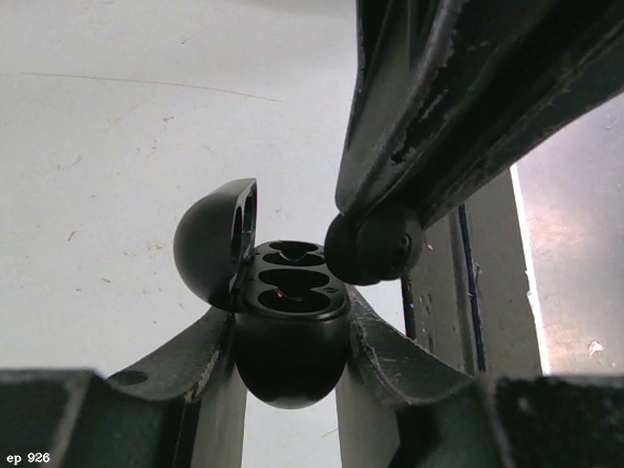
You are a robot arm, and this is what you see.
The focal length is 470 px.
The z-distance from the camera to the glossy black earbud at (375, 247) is 0.095m.
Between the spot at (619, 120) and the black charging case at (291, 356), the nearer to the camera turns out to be the black charging case at (291, 356).
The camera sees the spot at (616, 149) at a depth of 0.502m.
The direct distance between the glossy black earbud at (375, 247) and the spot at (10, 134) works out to 0.310m.
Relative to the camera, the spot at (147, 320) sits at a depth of 0.307m.
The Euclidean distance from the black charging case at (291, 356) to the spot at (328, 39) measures 0.380m.
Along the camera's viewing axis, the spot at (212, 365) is 0.081m out.
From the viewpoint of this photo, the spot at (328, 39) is 0.416m away.
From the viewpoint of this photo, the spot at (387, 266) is 0.098m away.
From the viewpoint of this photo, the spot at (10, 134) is 0.307m away.
